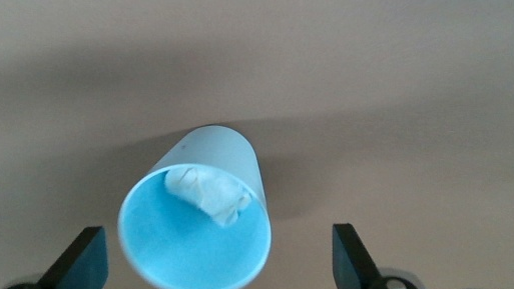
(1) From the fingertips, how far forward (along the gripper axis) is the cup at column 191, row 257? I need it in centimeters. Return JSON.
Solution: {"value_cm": 5.0}
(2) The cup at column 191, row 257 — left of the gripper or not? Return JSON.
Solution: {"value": true}
